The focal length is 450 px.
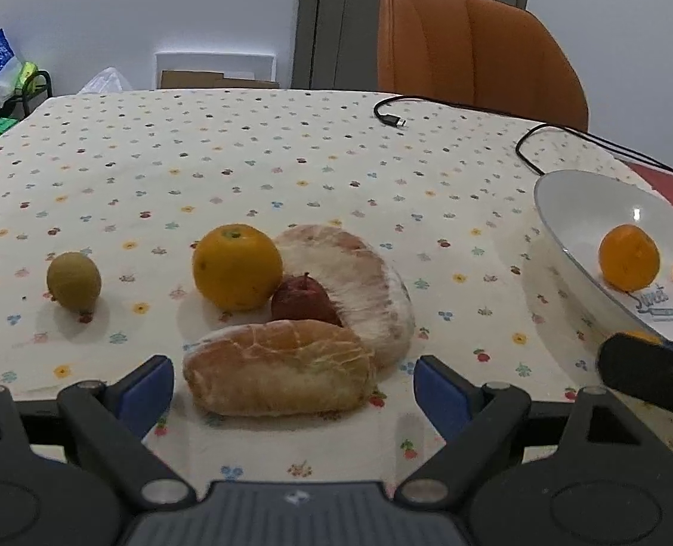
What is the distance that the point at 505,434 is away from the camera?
7.8 centimetres

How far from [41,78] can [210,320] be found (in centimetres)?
177.9

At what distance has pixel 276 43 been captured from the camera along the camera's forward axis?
1476 millimetres

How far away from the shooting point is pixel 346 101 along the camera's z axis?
0.457m

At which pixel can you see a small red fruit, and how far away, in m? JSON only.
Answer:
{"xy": [303, 300], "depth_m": 0.181}

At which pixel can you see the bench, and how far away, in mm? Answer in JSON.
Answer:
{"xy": [241, 156], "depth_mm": 316}

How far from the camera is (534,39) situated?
0.653m

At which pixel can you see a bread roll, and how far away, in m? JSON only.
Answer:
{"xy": [279, 377], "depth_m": 0.152}

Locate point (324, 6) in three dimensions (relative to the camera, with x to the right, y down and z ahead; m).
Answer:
(-0.026, -0.963, 1.398)

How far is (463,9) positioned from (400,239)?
575 millimetres

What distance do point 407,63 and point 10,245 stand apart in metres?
0.497

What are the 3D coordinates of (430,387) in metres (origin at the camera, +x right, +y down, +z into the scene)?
(0.029, 0.034, 0.129)

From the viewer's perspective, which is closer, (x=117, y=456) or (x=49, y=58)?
(x=117, y=456)

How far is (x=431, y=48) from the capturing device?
1.858 ft

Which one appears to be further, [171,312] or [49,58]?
[49,58]

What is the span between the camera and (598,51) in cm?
107.9

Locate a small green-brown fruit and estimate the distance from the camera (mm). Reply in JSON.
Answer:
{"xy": [74, 281], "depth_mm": 165}

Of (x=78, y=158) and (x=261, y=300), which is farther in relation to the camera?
(x=78, y=158)

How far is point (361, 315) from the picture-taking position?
186mm

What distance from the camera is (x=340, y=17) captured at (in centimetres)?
143.1

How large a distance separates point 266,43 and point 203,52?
0.238 m
